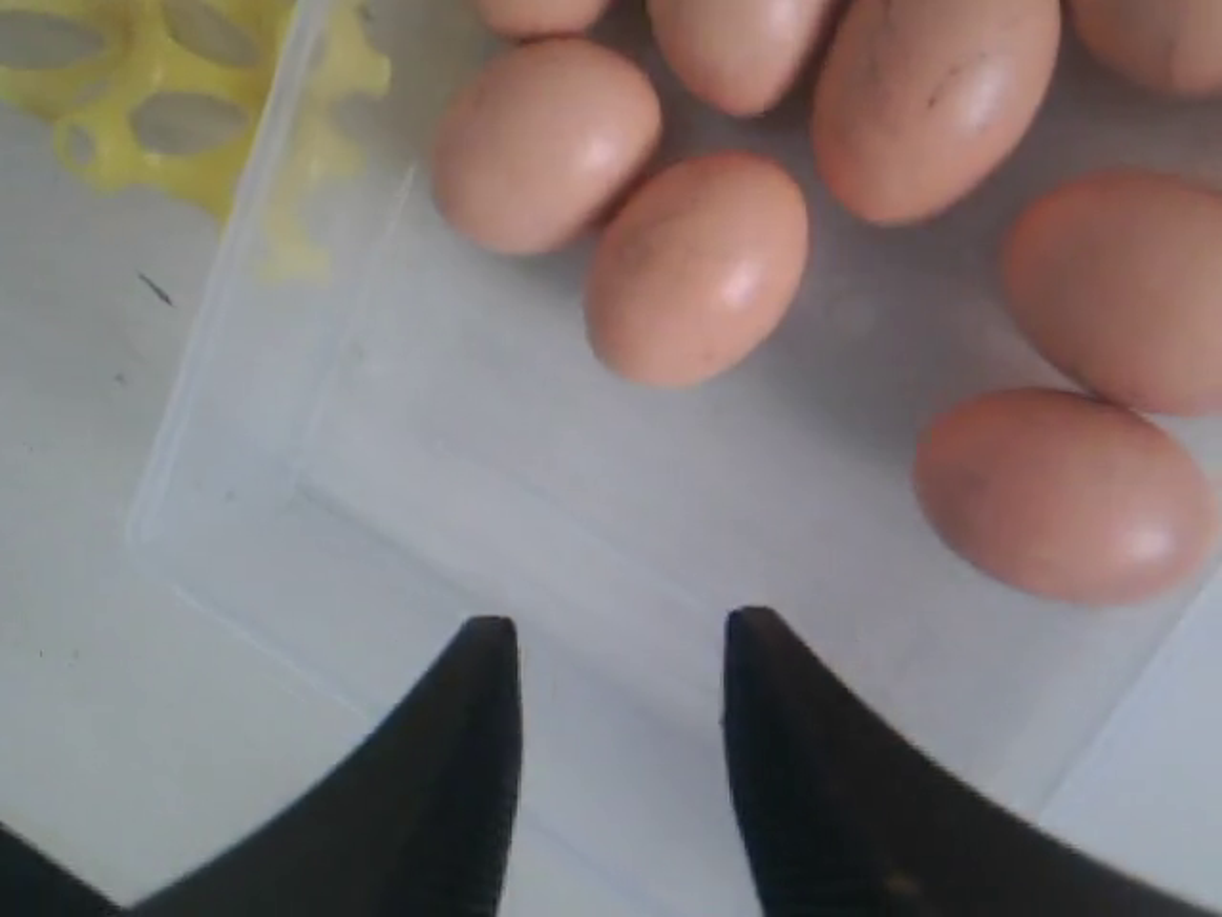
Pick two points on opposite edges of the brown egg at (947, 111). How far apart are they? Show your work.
Actual size ≈ 4.3 cm
Edges: (814, 111), (1035, 111)
Apparent size = 1035 − 814 = 221 px
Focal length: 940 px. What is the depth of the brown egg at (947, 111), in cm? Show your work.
Depth = focal length × actual size / apparent size = 940 × 4.3 / 221 = 18.3 cm
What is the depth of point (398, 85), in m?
0.257
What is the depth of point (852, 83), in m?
0.190
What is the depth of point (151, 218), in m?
0.291
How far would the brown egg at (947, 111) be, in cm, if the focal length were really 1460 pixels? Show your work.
Depth = focal length × actual size / apparent size = 1460 × 4.3 / 221 = 28.4 cm
